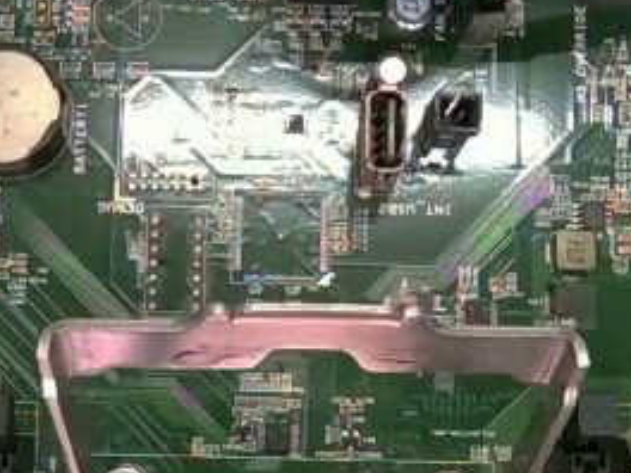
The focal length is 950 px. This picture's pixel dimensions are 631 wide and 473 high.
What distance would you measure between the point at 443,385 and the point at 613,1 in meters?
0.07

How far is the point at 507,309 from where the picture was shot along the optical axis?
16.9 cm

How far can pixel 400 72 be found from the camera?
0.16 meters

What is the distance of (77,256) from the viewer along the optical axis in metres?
0.17

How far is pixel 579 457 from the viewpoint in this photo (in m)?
0.16

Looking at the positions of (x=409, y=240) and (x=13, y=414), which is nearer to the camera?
(x=13, y=414)

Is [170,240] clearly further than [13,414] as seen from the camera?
Yes

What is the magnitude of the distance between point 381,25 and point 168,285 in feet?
0.20

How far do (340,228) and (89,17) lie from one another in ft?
0.19

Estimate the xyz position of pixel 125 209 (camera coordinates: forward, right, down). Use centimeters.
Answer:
(16.7, -3.3, -0.5)

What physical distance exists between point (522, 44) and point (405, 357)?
2.38 inches

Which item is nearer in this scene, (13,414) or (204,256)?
(13,414)

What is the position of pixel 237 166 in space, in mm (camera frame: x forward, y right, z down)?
(170, -14, -12)

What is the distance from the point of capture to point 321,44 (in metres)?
0.18

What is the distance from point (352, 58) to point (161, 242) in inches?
1.87

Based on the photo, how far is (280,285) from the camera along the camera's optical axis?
0.546 ft

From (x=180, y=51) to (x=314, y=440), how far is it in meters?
0.07

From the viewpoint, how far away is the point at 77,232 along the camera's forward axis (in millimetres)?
166

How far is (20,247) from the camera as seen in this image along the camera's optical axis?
164 millimetres

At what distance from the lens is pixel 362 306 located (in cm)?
16.6

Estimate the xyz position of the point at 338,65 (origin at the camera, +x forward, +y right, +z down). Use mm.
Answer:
(176, 4, -30)
